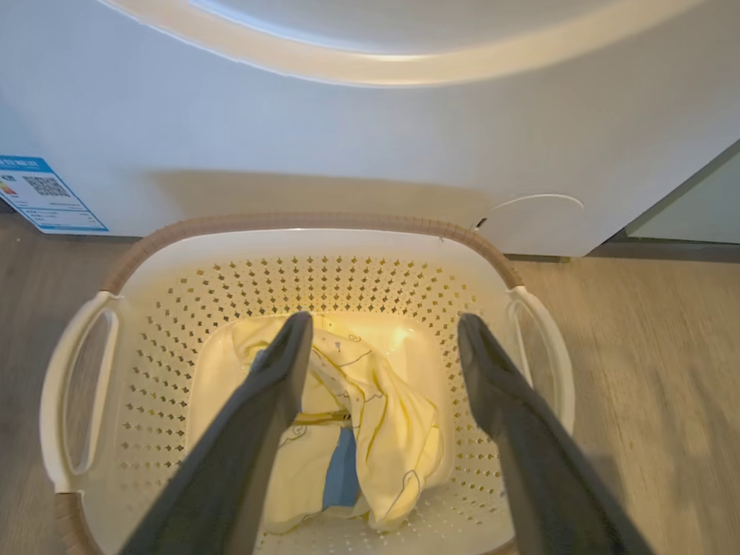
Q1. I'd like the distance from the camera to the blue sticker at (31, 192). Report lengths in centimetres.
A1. The camera is 30.3 cm from the blue sticker at (31, 192).

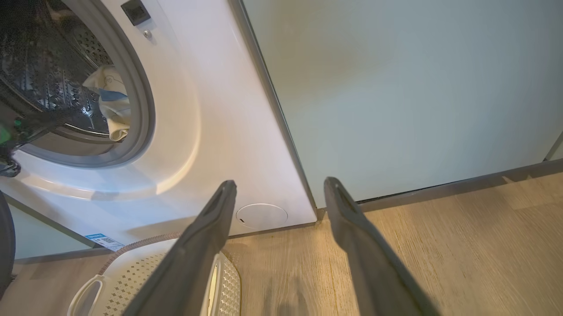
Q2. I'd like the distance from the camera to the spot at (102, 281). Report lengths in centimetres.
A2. The camera is 41.9 cm from the spot at (102, 281).

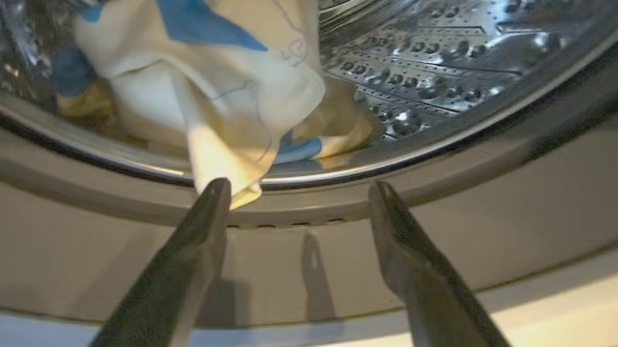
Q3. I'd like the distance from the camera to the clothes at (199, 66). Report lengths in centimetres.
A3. The camera is 17.8 cm from the clothes at (199, 66).

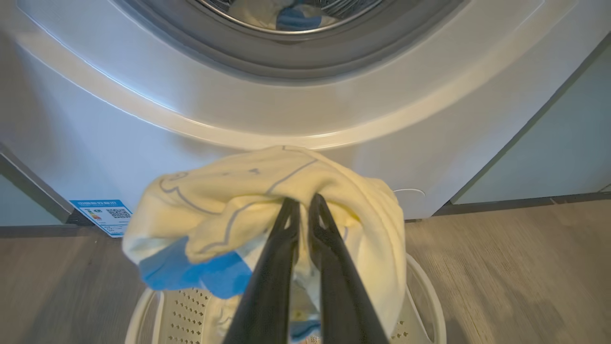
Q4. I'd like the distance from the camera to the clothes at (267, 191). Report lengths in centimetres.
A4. The camera is 9.6 cm from the clothes at (267, 191).

